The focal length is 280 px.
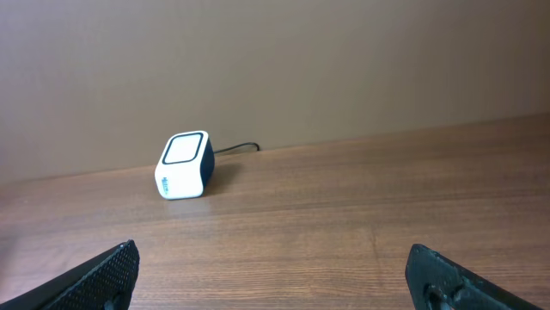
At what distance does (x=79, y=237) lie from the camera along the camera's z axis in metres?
0.469

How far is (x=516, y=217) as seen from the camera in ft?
1.079

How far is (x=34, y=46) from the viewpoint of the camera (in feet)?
1.942

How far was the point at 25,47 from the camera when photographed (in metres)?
0.595

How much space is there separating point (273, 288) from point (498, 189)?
332mm

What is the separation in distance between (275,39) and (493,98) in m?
0.450

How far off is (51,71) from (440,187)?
80.1 cm

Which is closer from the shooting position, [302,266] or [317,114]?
[302,266]

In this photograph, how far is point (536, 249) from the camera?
287mm

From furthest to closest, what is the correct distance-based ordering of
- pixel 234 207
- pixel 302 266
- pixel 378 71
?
pixel 378 71, pixel 234 207, pixel 302 266

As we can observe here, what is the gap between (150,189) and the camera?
0.576 m

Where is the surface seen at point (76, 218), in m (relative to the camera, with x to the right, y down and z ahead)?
(-0.376, 0.123, 0.529)

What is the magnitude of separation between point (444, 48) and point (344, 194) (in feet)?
1.129

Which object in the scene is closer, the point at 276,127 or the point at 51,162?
the point at 276,127

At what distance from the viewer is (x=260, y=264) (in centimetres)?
33.9

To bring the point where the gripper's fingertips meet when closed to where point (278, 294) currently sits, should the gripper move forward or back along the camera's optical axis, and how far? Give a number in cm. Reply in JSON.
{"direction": "forward", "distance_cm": 20.3}

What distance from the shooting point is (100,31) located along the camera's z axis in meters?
0.565

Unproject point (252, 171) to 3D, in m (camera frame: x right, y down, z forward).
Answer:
(-0.041, 0.036, 0.566)

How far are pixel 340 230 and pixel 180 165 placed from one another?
30.0cm

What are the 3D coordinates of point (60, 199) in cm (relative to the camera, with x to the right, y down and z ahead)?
(-47.8, 10.2, 62.2)

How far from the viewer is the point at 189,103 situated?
0.619 metres

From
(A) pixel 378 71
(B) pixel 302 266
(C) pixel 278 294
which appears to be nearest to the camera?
(C) pixel 278 294

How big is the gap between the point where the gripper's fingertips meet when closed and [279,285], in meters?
0.240

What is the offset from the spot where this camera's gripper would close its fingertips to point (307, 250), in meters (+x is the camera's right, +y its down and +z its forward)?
(0.043, 0.085, 0.252)

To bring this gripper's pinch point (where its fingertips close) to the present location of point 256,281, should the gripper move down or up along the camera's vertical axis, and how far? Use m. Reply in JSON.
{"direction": "down", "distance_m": 0.111}

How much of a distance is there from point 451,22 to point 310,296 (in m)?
0.521

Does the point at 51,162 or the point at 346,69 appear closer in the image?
the point at 346,69
